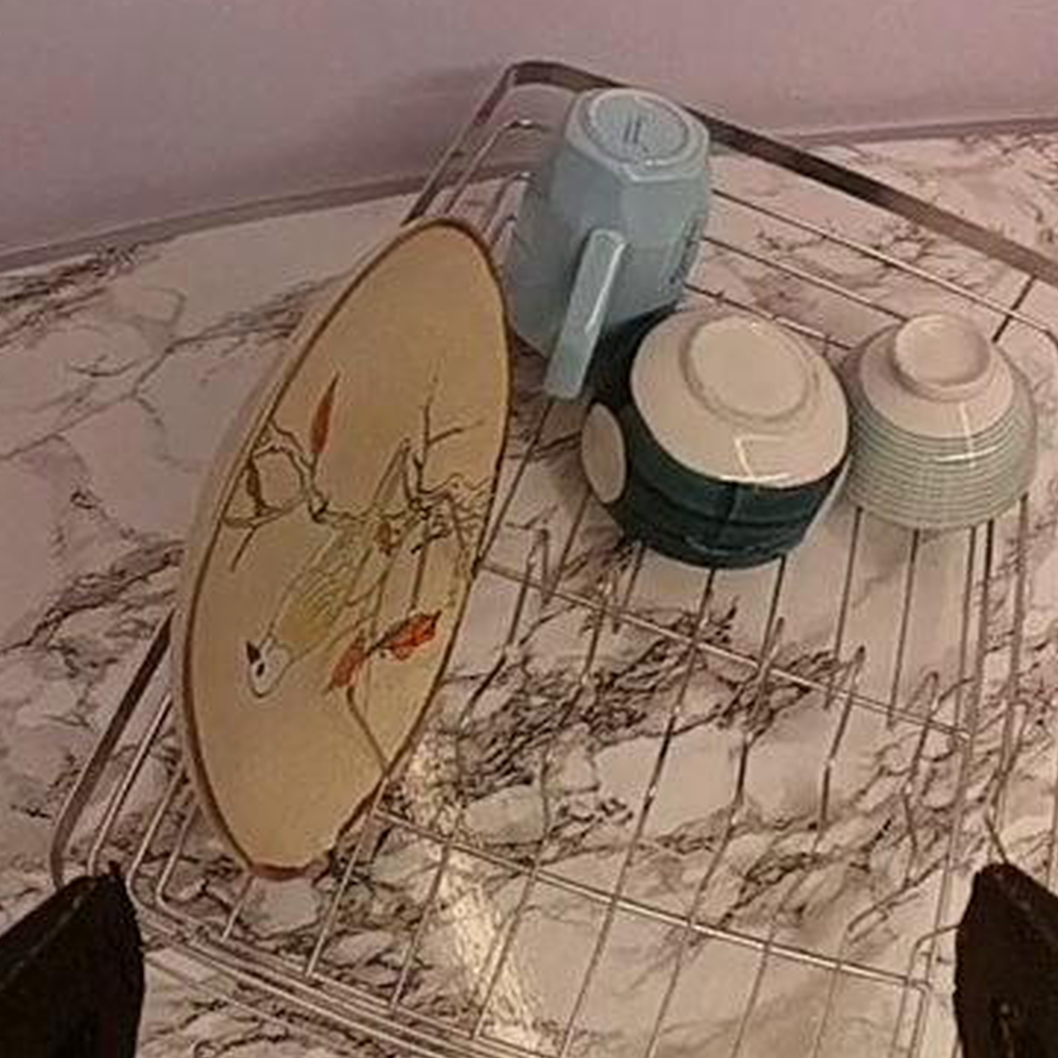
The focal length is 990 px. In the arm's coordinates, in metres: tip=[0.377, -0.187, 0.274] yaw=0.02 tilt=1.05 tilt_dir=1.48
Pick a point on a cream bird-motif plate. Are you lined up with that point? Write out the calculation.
Cream bird-motif plate: pixel (345, 509)
Spot straight below the gripper: (420, 1006)
Gap right in the picture ≈ -0.032 m
Gap up in the picture ≈ 0.137 m
Picture right, in the arm's axes = (cos(yaw), sin(yaw)) = (cos(0.02), sin(0.02)) = (1.000, 0.020)
Picture up, in the arm's axes = (-sin(yaw), cos(yaw)) = (-0.020, 1.000)
Move = gap right × picture right + gap up × picture up = -0.032 × (1.000, 0.020) + 0.137 × (-0.020, 1.000) = (-0.035, 0.136) m
Goal = tip + move = (0.377, -0.187) + (-0.035, 0.136) = (0.342, -0.051) m
Distance to move = √((-0.035)² + 0.136²) = 0.140 m
Lined up (within 0.02 m)? 0.140 ≥ 0.02, so no
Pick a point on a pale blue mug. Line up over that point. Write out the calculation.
Pale blue mug: pixel (612, 216)
Spot straight below the gripper: (420, 1006)
Gap right in the picture ≈ 0.057 m
Gap up in the picture ≈ 0.275 m
Picture right, in the arm's axes = (cos(yaw), sin(yaw)) = (cos(0.02), sin(0.02)) = (1.000, 0.020)
Picture up, in the arm's axes = (-sin(yaw), cos(yaw)) = (-0.020, 1.000)
Move = gap right × picture right + gap up × picture up = 0.057 × (1.000, 0.020) + 0.275 × (-0.020, 1.000) = (0.052, 0.276) m
Goal = tip + move = (0.377, -0.187) + (0.052, 0.276) = (0.429, 0.089) m
Distance to move = √(0.052² + 0.276²) = 0.281 m
Lined up before moving (within 0.02 m)? 0.281 ≥ 0.02, so no
